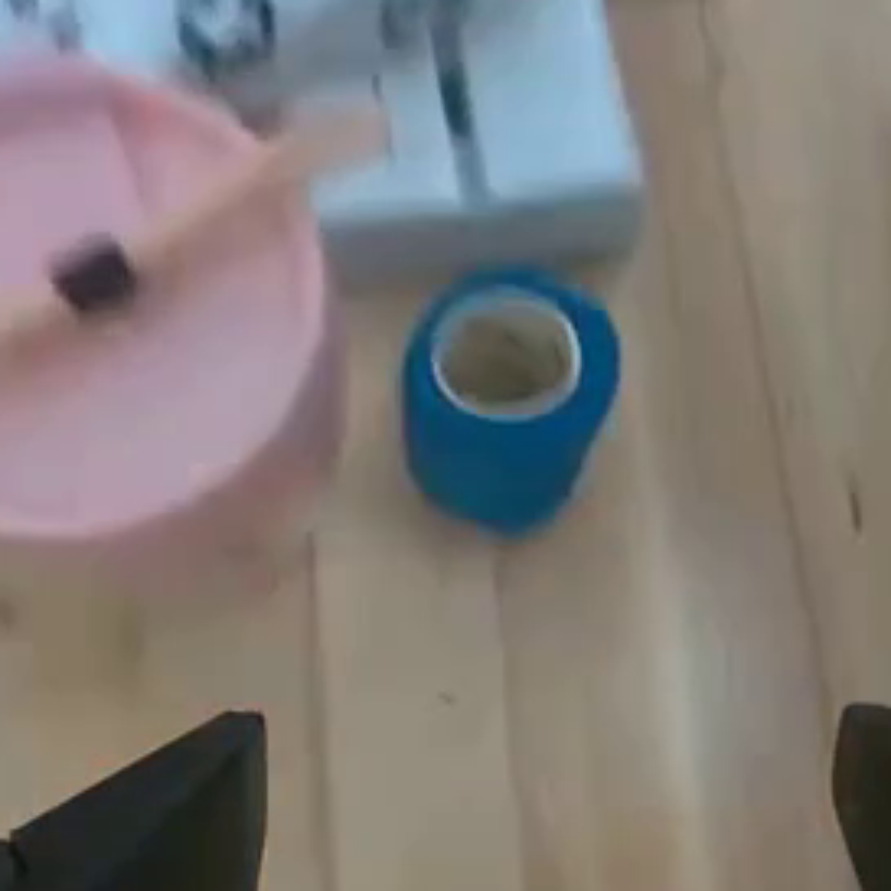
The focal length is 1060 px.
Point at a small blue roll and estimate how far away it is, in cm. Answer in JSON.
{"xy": [510, 350], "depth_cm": 22.4}
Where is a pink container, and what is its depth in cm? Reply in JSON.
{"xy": [141, 445], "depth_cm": 17.5}
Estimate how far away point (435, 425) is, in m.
0.22
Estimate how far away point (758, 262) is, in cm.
28.7
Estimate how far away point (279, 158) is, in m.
0.19
